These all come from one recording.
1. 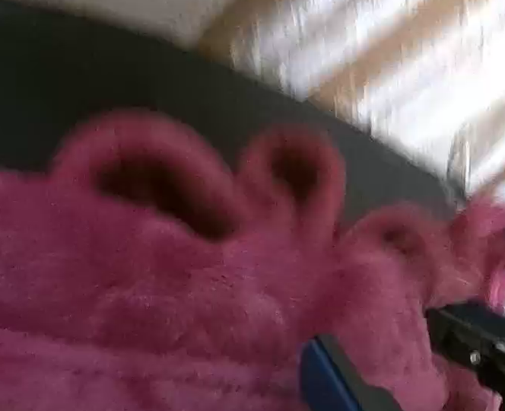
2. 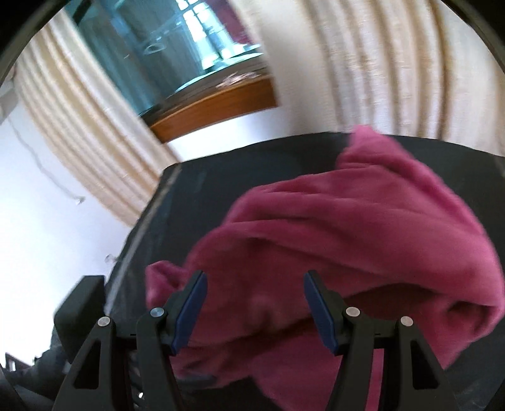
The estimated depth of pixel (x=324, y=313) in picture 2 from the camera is 3.0 in.
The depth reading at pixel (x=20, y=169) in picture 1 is 7.7 in.
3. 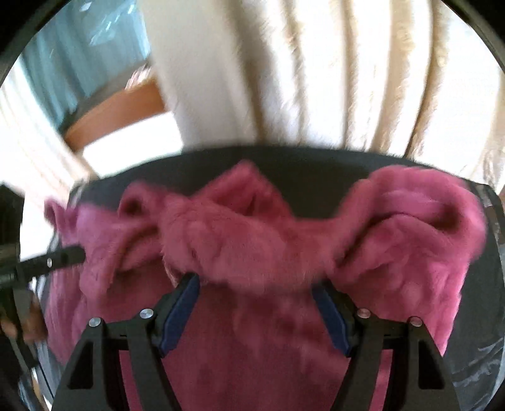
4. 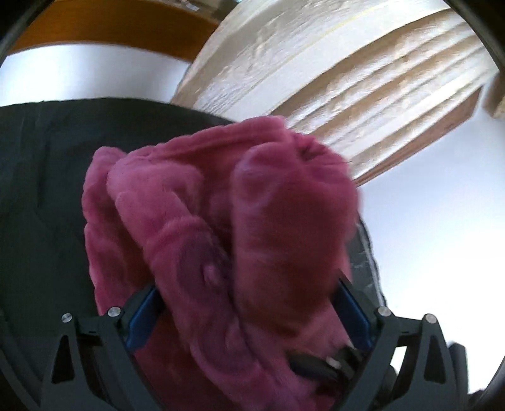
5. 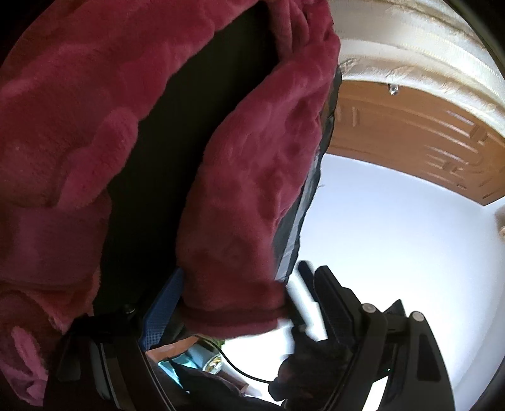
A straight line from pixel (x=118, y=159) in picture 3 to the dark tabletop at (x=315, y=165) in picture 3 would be 28.0 in long.
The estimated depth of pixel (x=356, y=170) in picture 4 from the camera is 28.2 in.
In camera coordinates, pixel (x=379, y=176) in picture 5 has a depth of 43.9 in.
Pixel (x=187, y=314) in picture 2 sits 3.1 in from the camera.
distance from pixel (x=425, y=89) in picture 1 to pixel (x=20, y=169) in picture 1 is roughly 18.5 in
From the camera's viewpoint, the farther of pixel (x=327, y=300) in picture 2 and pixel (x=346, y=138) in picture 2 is pixel (x=346, y=138) in picture 2.
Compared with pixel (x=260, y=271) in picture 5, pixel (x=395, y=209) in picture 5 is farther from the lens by 36.0 in.
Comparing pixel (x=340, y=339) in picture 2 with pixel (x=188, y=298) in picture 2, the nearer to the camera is pixel (x=340, y=339) in picture 2.
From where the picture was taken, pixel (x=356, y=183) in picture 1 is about 17.0 in away.
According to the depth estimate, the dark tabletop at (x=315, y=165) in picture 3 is 10.7 in from the camera.
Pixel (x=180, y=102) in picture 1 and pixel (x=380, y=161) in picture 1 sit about 11.1 in from each other.
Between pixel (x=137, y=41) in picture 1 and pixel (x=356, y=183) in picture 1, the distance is 9.3 in.
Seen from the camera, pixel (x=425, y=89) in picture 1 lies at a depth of 20.5 in.
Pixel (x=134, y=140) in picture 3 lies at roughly 20.8 in from the camera.
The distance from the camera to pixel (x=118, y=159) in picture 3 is 23.4 in.
